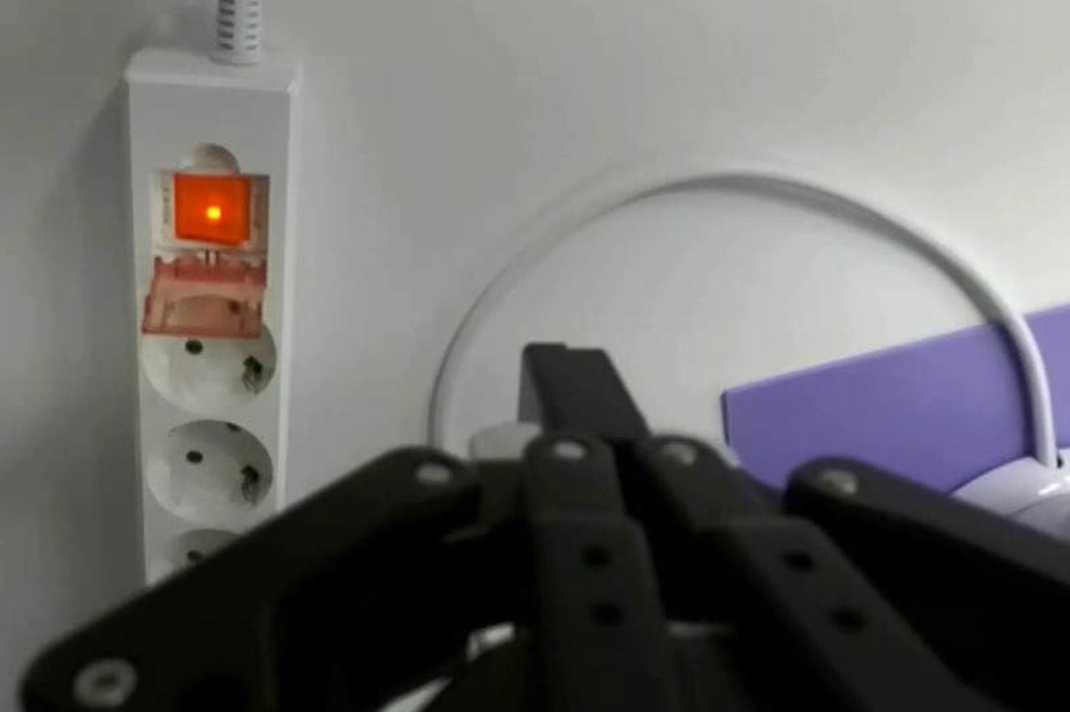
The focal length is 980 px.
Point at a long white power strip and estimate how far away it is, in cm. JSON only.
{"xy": [214, 112], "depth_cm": 26.7}
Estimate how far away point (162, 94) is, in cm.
26.4
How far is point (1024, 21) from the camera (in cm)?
31.6
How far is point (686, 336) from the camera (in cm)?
35.6
